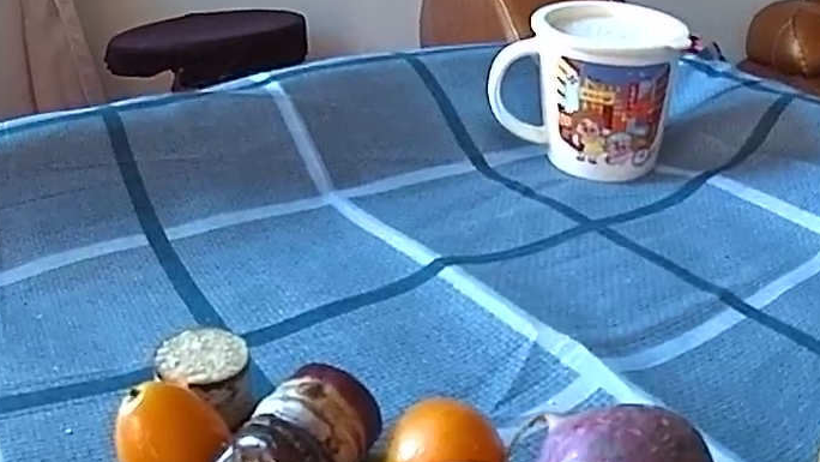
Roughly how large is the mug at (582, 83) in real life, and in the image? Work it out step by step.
True size ~ 11.0 cm
Edge pixels: (496, 58), (667, 108)
Size in pixels = sqrt((667 - 496)**2 + (108 - 58)**2) = 178 px
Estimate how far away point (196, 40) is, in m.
1.851
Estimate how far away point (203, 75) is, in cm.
189.9
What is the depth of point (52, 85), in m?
2.055
